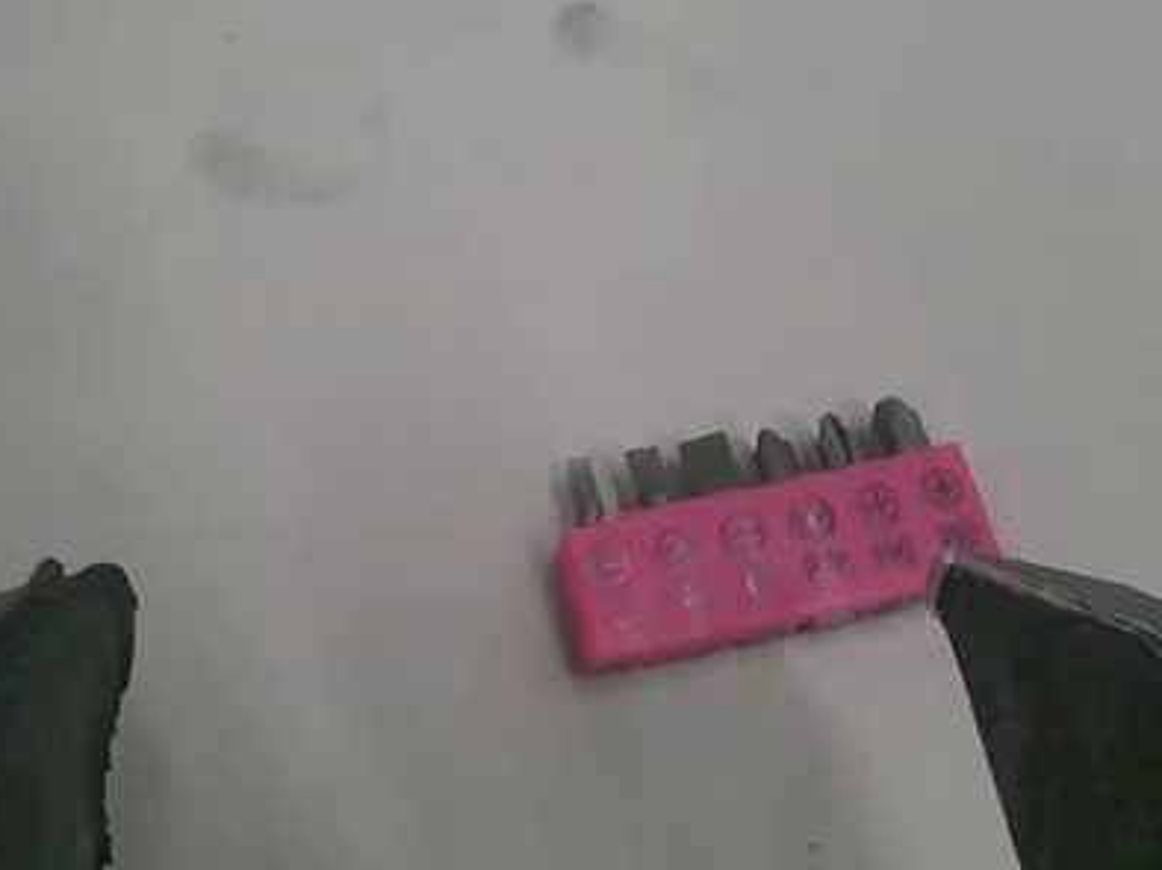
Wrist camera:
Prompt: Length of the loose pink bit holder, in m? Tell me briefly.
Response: 0.05 m or so.

